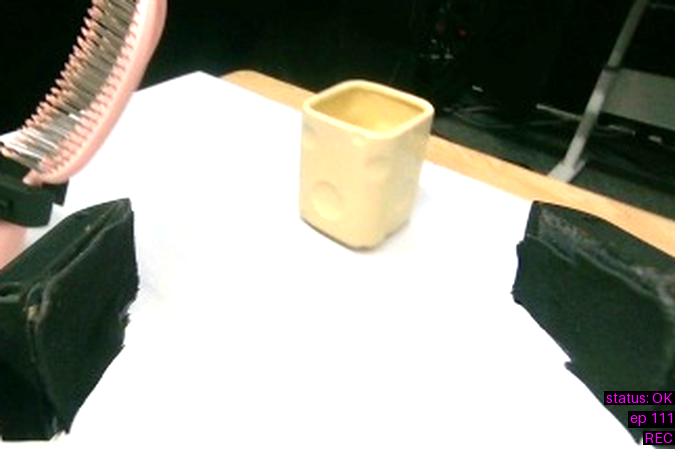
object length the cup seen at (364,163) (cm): 13.4
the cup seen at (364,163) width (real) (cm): 9.6
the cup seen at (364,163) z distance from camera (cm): 31.9
